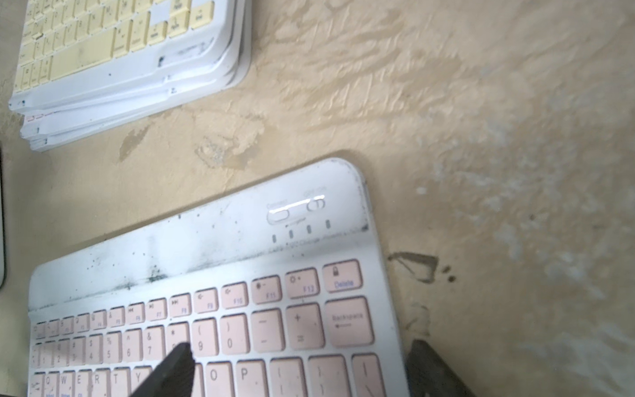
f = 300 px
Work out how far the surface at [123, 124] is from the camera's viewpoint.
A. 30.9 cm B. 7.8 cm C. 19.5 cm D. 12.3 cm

C

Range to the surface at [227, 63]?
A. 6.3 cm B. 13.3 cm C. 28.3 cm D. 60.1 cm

B

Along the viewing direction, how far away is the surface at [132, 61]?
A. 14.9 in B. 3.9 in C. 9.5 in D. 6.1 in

D

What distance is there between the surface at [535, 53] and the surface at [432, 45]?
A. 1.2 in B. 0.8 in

A

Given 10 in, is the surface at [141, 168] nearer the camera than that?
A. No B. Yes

B

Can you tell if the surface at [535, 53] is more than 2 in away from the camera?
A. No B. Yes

B

